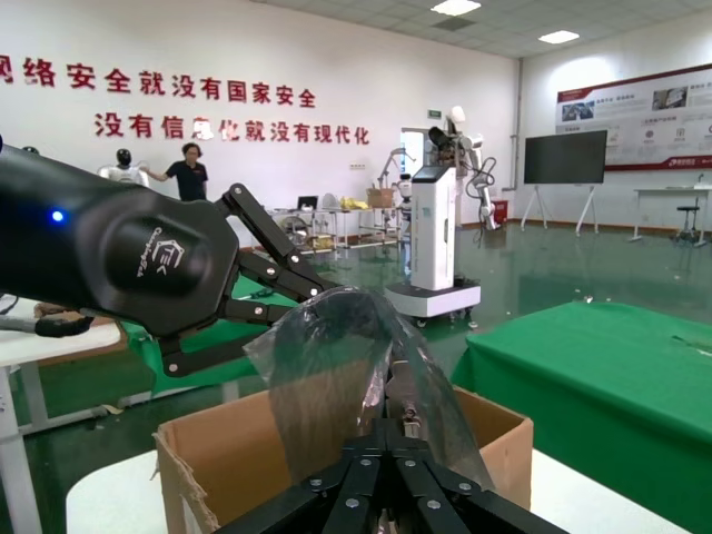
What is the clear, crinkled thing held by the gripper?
It is a transparent plastic bag.
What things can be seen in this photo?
There is an open cardboard box, a clear plastic bag, black robot grippers, tables with green covers, a white robot, a screen on a stand and a person in the background.
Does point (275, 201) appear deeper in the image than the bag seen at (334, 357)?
yes
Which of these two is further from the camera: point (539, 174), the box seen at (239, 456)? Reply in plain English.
I'd go with point (539, 174).
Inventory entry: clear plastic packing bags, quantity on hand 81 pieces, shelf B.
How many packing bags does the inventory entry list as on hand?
81 pieces
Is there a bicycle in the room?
No, there is no bicycle in view.
